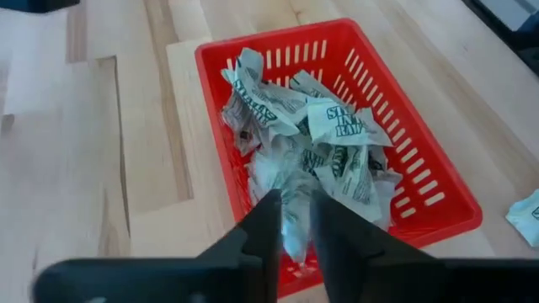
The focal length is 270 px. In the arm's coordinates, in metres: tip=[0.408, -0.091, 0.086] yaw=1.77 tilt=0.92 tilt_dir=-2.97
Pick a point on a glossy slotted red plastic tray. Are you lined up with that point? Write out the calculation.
Glossy slotted red plastic tray: pixel (421, 172)
Spot straight below the gripper: (285, 248)
Gap right in the image ≈ 0.077 m
Gap up in the image ≈ 0.032 m
Image right, in the arm's axes = (cos(yaw), sin(yaw)) = (cos(1.77), sin(1.77)) = (-0.198, 0.980)
Image up, in the arm's axes = (-sin(yaw), cos(yaw)) = (-0.980, -0.198)
Move = gap right × image right + gap up × image up = 0.077 × (-0.198, 0.980) + 0.032 × (-0.980, -0.198) = (-0.047, 0.069) m
Goal = tip + move = (0.408, -0.091) + (-0.047, 0.069) = (0.361, -0.022) m
Distance to move = √((-0.047)² + 0.069²) = 0.083 m
Lined up (within 0.02 m)? 0.083 ≥ 0.02, so no
